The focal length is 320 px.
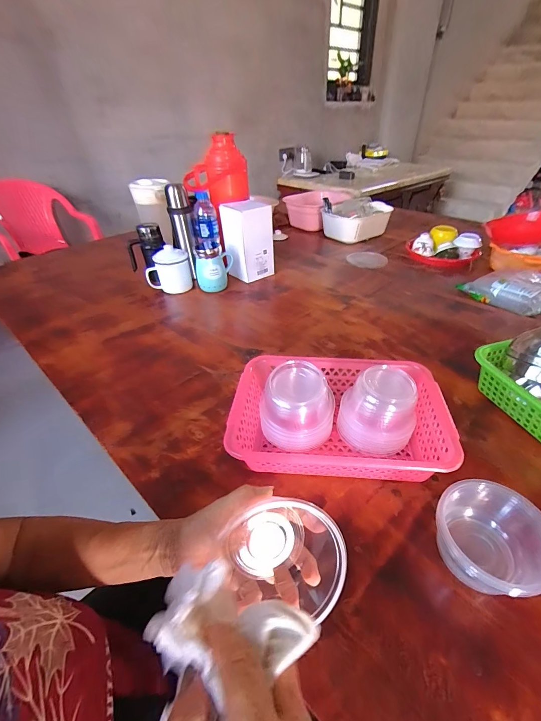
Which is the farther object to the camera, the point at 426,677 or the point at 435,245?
the point at 435,245

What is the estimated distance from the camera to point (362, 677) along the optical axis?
0.264 m

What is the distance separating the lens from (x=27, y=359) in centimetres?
192.7

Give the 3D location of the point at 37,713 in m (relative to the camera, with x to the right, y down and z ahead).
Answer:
(-0.147, 0.224, 0.190)

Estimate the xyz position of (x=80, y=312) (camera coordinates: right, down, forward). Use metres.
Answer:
(-0.521, -0.127, 0.928)

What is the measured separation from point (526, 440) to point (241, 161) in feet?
3.367

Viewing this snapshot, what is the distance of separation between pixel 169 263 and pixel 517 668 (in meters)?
1.004

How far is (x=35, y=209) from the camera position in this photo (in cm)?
189.8

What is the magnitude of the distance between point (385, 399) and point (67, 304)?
3.078 feet

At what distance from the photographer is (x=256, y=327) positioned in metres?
0.791

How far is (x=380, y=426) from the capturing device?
17.39 inches

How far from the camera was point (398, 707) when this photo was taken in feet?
0.810

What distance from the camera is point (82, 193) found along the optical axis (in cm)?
227.3

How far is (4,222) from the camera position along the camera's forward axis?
1.820 meters

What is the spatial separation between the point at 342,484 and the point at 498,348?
0.388m

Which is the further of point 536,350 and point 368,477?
point 536,350

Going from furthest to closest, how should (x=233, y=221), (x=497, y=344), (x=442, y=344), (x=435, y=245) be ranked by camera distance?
1. (x=435, y=245)
2. (x=233, y=221)
3. (x=442, y=344)
4. (x=497, y=344)

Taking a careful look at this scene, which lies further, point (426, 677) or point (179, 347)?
point (179, 347)

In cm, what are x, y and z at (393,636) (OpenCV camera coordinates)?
(12.4, 28.0, 28.7)

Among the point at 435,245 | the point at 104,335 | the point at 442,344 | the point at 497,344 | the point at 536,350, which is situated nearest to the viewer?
the point at 536,350

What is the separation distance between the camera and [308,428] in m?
0.459

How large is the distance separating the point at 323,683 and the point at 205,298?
34.04 inches

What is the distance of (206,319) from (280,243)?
728 mm
